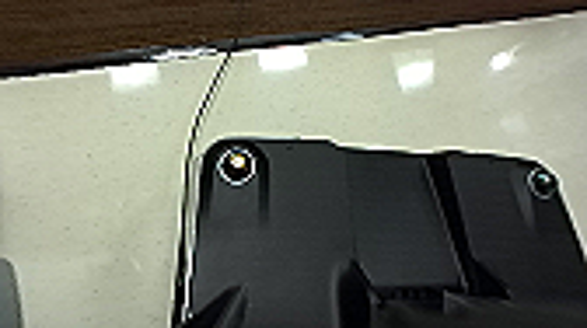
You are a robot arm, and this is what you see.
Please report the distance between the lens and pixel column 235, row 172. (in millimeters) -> It's about 443 millimeters away.
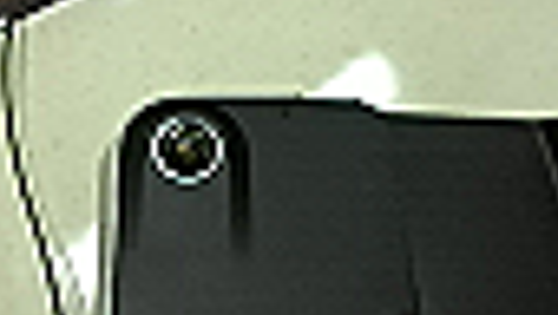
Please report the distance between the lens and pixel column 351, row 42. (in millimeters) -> It's about 848 millimeters away.
